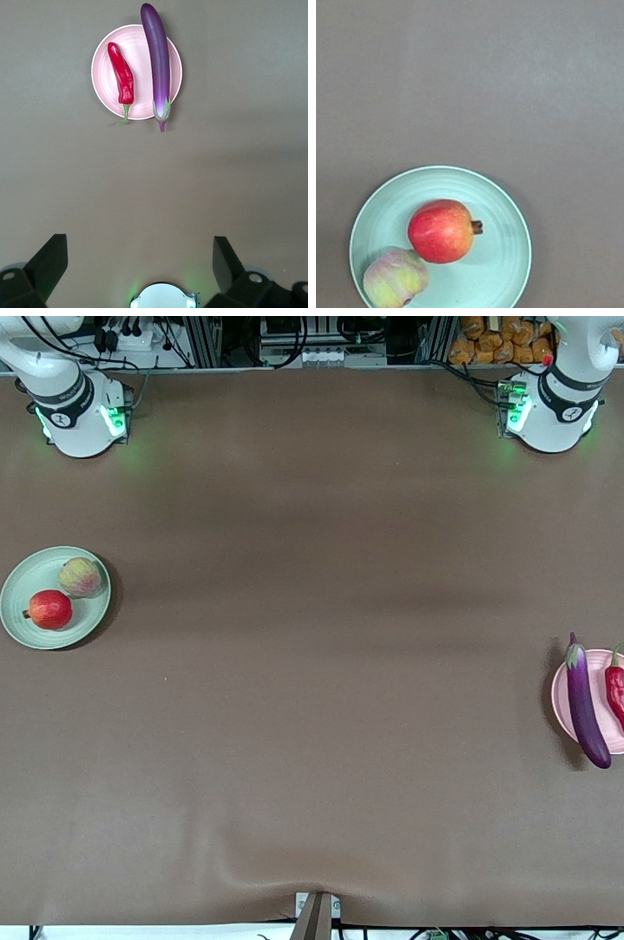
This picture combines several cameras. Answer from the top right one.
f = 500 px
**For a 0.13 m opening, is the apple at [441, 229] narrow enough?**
Yes.

